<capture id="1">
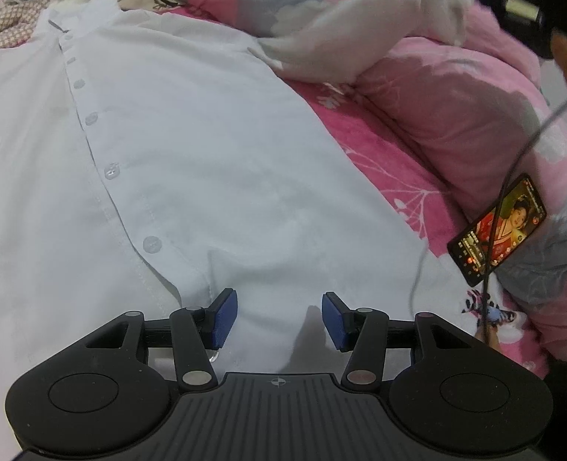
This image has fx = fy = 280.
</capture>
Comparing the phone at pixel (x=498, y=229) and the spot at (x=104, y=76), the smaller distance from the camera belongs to the spot at (x=104, y=76).
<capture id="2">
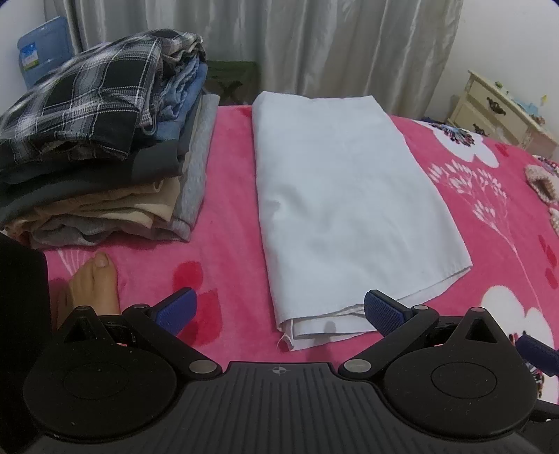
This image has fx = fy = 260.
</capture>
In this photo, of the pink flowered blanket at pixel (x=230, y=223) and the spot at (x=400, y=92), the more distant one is the spot at (x=400, y=92).
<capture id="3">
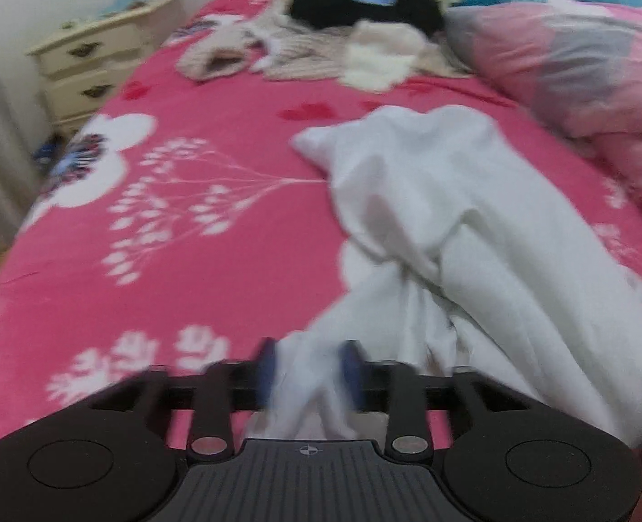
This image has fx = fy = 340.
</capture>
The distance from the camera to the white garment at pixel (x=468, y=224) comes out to 247 millimetres.
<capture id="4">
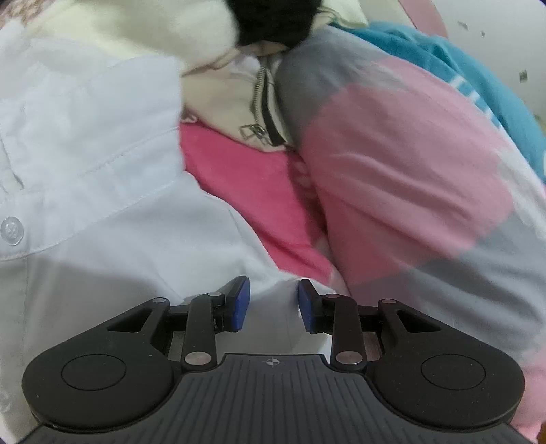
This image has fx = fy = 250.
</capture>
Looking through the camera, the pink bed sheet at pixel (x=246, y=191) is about 193 millimetres away.
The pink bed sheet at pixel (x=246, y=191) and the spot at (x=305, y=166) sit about 90 millimetres from each other.
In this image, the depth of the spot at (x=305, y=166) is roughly 256 millimetres.
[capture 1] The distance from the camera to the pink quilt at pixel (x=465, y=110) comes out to 273 millimetres.
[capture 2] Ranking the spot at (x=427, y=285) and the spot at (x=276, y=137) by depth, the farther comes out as the spot at (x=276, y=137).
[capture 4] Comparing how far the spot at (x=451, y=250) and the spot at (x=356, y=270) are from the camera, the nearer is the spot at (x=451, y=250).
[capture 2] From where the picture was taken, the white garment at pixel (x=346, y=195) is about 266 millimetres away.
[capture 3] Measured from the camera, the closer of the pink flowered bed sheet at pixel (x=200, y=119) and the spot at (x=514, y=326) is the spot at (x=514, y=326).
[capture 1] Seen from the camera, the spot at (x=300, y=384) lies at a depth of 60 millimetres.
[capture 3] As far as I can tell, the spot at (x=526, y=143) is 439 millimetres from the camera.
